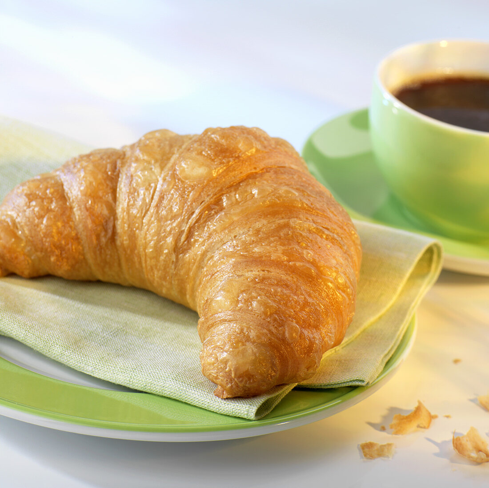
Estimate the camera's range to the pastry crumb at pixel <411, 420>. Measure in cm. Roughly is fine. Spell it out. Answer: Thirty-seven centimetres.
